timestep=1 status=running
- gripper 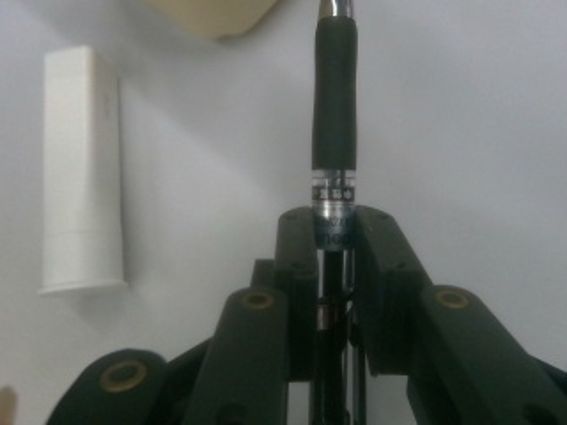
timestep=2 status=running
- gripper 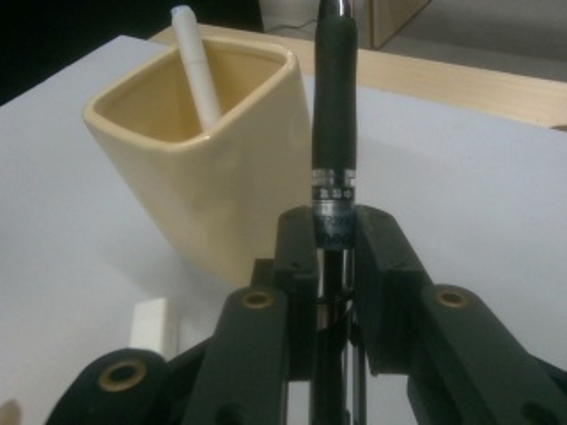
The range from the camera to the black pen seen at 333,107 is nine centimetres.
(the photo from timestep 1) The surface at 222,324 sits six centimetres from the camera.
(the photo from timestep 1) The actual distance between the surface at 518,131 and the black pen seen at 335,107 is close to nine centimetres.
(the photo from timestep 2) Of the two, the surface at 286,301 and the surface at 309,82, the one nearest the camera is the surface at 286,301.
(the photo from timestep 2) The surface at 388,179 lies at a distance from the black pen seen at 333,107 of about nineteen centimetres.
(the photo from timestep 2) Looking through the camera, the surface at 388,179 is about twenty-seven centimetres away.
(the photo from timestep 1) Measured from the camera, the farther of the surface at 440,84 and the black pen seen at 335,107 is the surface at 440,84.
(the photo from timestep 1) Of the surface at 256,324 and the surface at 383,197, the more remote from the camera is the surface at 383,197.
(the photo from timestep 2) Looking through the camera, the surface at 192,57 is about twenty centimetres away.
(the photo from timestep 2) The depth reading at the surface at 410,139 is twenty-nine centimetres.
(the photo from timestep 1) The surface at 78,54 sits fourteen centimetres from the camera.
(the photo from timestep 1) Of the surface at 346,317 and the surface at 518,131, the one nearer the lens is the surface at 346,317.
